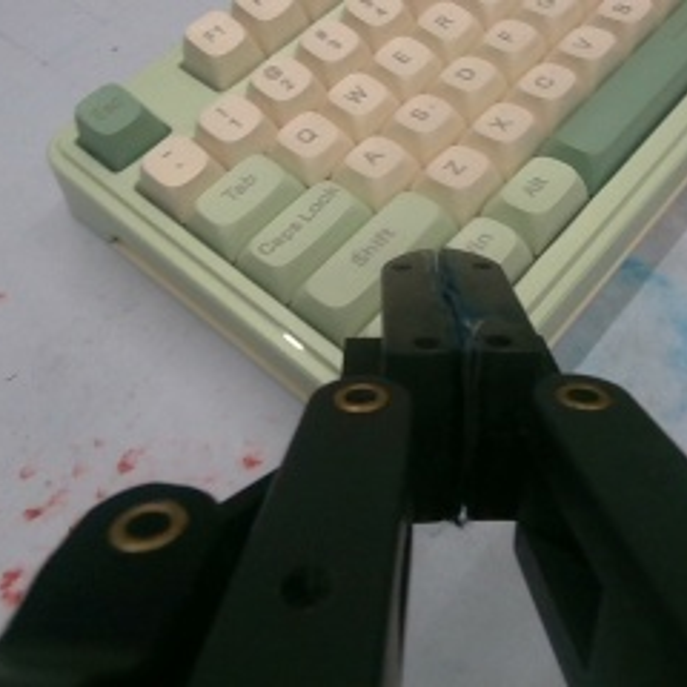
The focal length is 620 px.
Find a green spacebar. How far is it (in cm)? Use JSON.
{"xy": [602, 133], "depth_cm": 15.5}
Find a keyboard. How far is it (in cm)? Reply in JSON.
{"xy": [356, 133], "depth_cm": 16.4}
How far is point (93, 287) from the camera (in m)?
0.18
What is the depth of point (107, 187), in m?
0.16
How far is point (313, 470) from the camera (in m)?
0.07
